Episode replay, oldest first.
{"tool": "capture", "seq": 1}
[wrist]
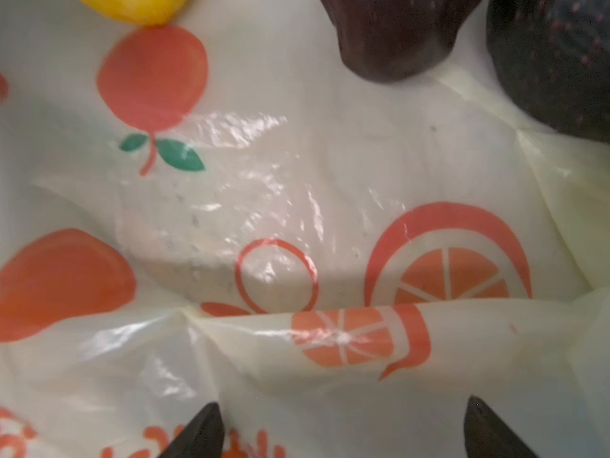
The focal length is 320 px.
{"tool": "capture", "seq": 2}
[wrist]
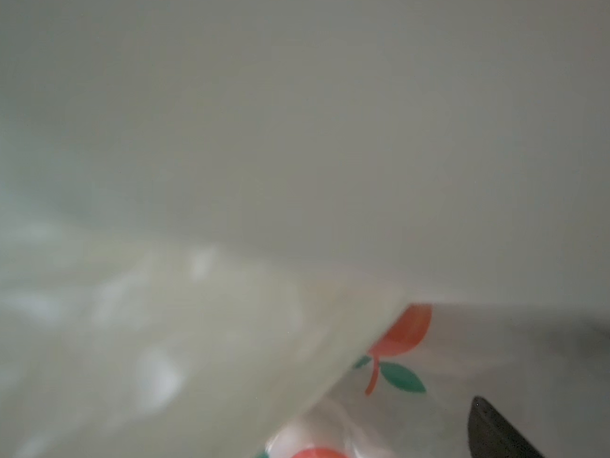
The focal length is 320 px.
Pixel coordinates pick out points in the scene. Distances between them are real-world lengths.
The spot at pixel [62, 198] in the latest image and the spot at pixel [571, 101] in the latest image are 28.1 centimeters apart.
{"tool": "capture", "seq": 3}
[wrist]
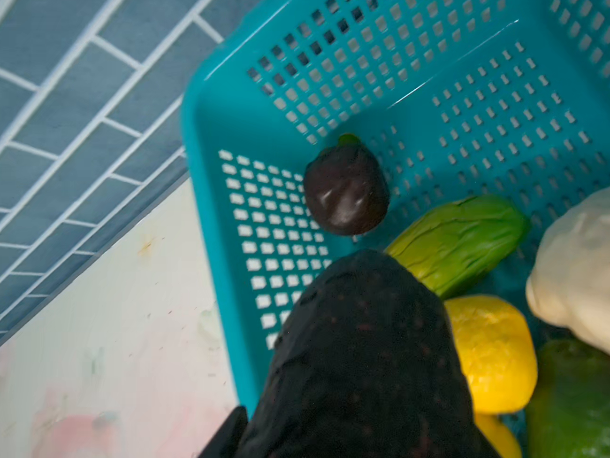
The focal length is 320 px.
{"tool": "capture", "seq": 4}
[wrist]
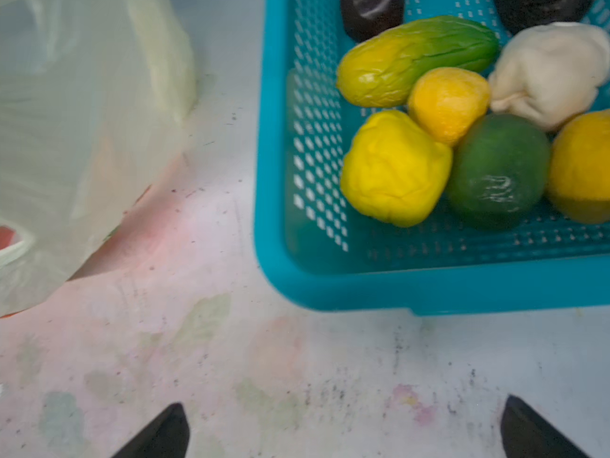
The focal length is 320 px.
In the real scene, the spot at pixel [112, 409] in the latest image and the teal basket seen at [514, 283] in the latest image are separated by 26.8 centimeters, point to point.
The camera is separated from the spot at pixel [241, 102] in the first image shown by 12.8 centimeters.
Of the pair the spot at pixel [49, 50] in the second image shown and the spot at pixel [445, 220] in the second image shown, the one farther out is the spot at pixel [49, 50] in the second image shown.
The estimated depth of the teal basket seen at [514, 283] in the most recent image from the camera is 10.7 centimeters.
